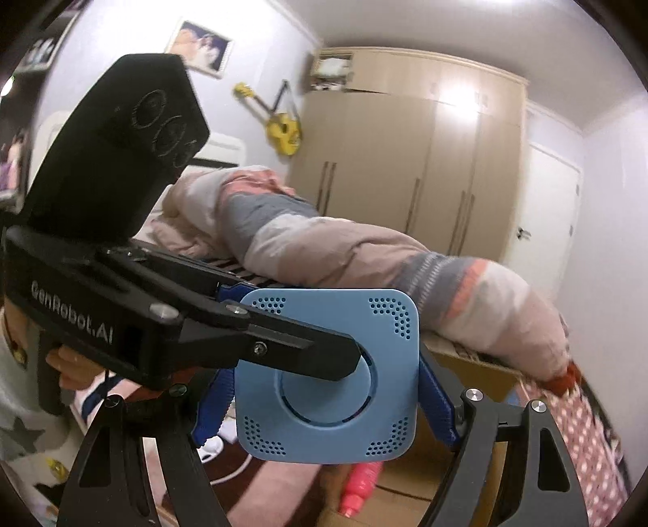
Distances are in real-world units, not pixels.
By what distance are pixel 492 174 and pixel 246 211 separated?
1.968m

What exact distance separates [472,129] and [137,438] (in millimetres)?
2400

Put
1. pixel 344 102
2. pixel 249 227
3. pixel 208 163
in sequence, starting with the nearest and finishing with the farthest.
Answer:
1. pixel 249 227
2. pixel 208 163
3. pixel 344 102

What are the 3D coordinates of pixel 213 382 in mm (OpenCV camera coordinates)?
(-38, 36, 75)

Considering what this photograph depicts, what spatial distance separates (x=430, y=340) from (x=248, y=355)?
62.6cm

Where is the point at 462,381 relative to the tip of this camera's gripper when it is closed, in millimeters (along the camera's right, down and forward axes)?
(135, 65, 72)

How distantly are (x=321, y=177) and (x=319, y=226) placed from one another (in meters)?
1.688

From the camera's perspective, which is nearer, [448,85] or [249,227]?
[249,227]

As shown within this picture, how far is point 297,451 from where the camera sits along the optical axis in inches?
3.32

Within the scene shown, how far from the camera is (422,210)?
1938 millimetres

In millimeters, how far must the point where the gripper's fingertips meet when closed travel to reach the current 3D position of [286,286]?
687

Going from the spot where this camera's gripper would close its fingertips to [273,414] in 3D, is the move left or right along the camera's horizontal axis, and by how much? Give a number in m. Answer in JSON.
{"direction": "left", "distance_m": 0.021}

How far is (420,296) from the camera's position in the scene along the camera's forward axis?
563 mm

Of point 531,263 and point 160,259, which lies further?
point 531,263

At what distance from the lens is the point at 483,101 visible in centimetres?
142.7

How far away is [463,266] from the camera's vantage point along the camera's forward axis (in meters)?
0.552

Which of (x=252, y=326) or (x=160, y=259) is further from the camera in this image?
(x=160, y=259)

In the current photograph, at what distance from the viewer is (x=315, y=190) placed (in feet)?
7.483

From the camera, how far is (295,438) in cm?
8.6

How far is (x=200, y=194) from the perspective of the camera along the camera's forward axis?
0.796 meters

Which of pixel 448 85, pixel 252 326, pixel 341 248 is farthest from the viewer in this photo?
pixel 448 85

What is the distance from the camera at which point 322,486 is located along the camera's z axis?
0.682ft

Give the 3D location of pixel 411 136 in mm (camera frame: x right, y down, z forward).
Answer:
(761, -1212, 1806)

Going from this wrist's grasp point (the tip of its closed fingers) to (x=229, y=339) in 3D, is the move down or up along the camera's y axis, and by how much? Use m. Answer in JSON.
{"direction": "up", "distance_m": 0.020}

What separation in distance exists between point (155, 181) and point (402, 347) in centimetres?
14.4

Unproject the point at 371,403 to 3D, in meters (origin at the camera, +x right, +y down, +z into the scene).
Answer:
(0.019, 0.050, 0.089)

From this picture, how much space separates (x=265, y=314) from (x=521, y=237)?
2.894 meters
